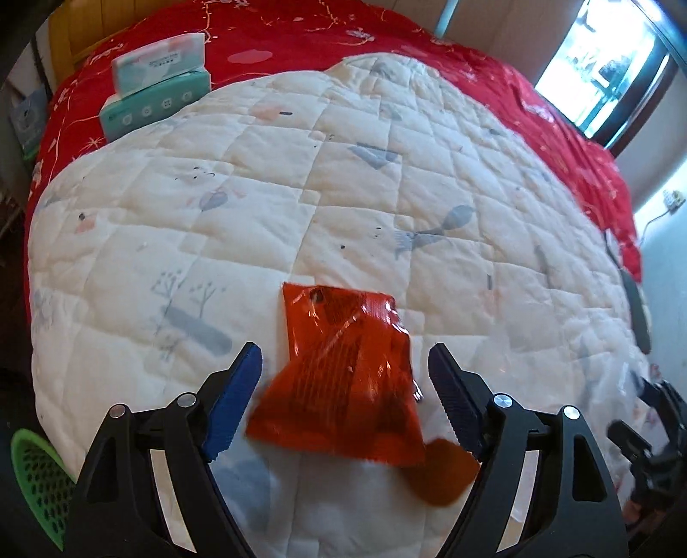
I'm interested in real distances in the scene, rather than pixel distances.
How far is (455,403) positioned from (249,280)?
0.125 metres

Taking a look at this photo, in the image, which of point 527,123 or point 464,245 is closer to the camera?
point 464,245

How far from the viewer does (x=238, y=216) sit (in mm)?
170

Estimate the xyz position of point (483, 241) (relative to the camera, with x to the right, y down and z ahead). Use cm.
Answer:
(12.1, -3.2, 20.9)

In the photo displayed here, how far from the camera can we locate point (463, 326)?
0.562 ft

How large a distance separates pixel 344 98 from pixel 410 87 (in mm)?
174

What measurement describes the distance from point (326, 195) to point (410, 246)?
0.075m

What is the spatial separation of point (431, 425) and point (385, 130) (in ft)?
0.923

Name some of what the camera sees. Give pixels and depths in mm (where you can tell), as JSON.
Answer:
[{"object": "bed", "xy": [107, 343]}, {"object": "white quilt", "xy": [300, 193], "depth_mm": 194}, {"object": "crumpled orange-red wrapper", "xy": [343, 373], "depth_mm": 117}]

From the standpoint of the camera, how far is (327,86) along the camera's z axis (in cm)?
28.7

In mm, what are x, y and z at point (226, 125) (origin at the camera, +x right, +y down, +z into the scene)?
(-116, -149, 210)

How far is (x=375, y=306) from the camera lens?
0.443 ft

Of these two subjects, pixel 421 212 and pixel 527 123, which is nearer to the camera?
pixel 421 212

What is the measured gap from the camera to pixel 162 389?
101mm

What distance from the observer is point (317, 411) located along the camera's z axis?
109 mm

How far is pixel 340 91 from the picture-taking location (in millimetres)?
288

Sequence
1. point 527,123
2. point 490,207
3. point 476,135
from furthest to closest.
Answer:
point 527,123 > point 476,135 > point 490,207

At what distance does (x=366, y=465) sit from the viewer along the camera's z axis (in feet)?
0.374
